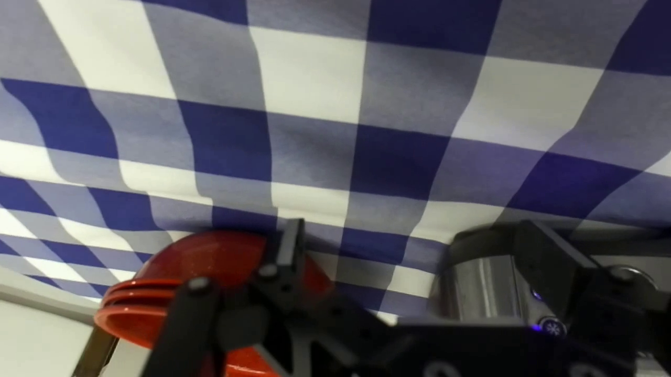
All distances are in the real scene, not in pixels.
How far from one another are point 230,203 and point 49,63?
0.11 meters

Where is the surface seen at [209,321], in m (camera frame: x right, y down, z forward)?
(-0.031, 0.032, 0.094)

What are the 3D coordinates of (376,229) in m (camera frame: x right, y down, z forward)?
(0.024, 0.024, 0.240)

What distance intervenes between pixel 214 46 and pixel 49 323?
3.798ft

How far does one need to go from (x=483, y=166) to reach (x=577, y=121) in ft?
0.14

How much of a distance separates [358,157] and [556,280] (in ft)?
0.32

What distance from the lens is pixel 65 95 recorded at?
18.1cm

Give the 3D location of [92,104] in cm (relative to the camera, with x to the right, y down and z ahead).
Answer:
(-11.7, -4.1, 18.4)

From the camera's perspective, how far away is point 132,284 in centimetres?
20.6

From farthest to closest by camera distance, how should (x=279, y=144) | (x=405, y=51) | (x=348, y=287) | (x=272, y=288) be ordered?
(x=348, y=287) > (x=279, y=144) > (x=405, y=51) > (x=272, y=288)

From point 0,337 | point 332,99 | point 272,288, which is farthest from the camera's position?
point 0,337

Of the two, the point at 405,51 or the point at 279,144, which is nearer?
the point at 405,51

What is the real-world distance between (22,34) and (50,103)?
3.8 centimetres

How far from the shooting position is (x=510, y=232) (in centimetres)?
21.5

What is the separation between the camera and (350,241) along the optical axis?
10.08 inches

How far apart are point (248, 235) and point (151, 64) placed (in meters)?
0.12

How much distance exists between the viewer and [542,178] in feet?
0.61

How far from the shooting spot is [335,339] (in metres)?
0.08

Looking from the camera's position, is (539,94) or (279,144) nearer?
(539,94)

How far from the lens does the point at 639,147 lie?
0.16 m

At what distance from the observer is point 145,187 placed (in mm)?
231

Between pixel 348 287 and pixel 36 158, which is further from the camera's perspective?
pixel 348 287

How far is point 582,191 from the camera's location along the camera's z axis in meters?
0.19
